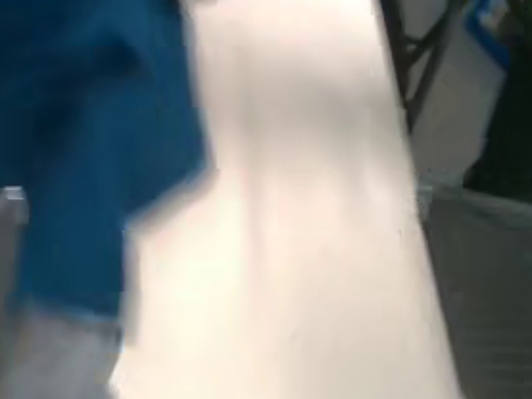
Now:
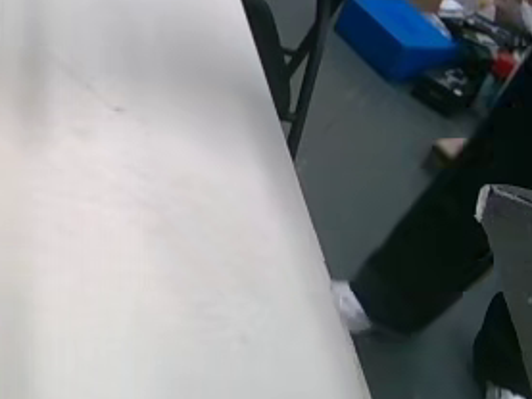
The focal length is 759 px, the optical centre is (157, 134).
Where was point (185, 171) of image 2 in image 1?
[298, 118]
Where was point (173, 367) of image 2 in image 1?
[270, 277]
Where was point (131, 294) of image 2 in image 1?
[239, 213]
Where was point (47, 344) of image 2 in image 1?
[163, 241]
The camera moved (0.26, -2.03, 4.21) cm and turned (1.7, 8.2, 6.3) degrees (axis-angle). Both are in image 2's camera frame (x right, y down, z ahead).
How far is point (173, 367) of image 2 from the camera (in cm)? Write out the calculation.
Same point in image 1: (270, 277)
Lens distortion: small
Without the rotation = (270, 277) rotated by (-1.7, -8.2, -6.3) degrees = (177, 291)
Parallax in y = 291 - 367 = -76 px
Pixels from centre = 291 - 134 = 157 px
Depth = (focal length · move down - pixels from centre · move ahead) / parallax = (759 · (-2.03) - 157 · 4.21) / (-76) = (-1540.77 - 660.97) / (-76) = -2201.74 / (-76) = 29.0 cm
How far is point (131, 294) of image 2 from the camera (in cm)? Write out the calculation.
Same point in image 1: (239, 213)
Lens distortion: small
Without the rotation = (239, 213) rotated by (-1.7, -8.2, -6.3) degrees = (140, 232)
Parallax in y = 232 - 294 = -62 px
Pixels from centre = 232 - 134 = 98 px
Depth = (focal length · move down - pixels from centre · move ahead) / parallax = (759 · (-2.03) - 98 · 4.21) / (-62) = (-1540.77 - 412.58) / (-62) = -1953.35 / (-62) = 31.5 cm
